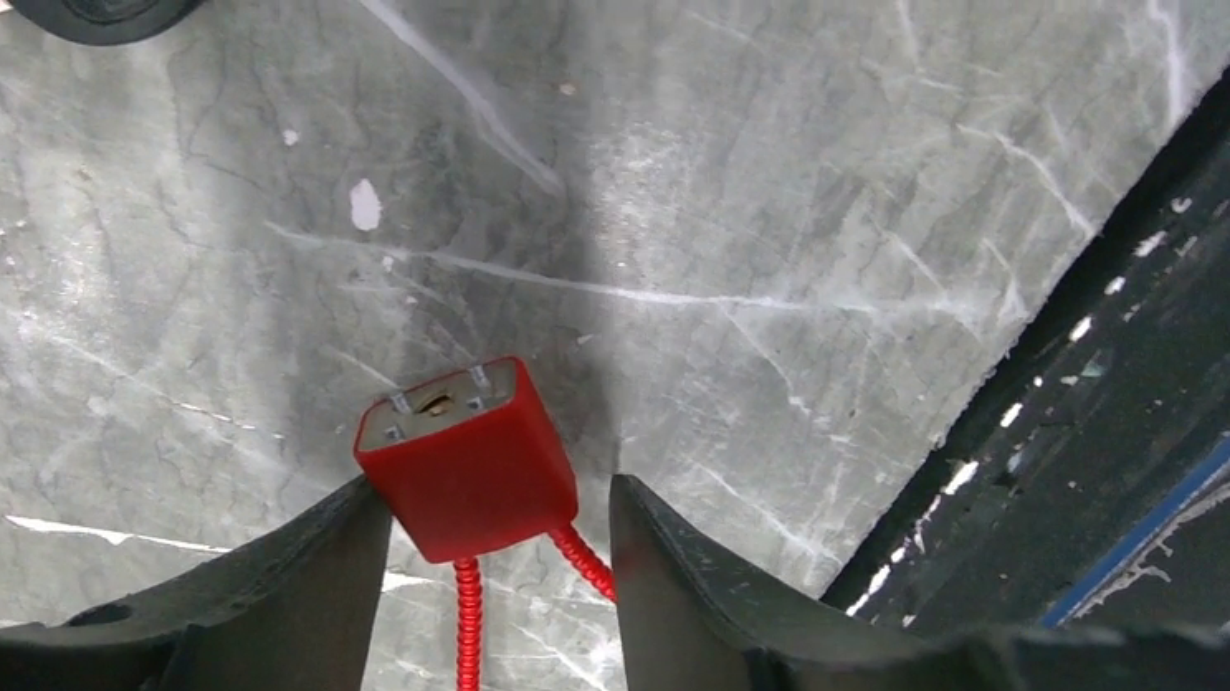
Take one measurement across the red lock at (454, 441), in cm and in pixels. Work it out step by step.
Real span ≈ 3.6 cm
Edge pixels: (431, 380), (497, 550)
Span in the image = sqrt((497 - 431)^2 + (550 - 380)^2) = 182 px
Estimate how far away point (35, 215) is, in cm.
11.4
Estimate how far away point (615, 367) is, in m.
0.142
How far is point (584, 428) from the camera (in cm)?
14.9
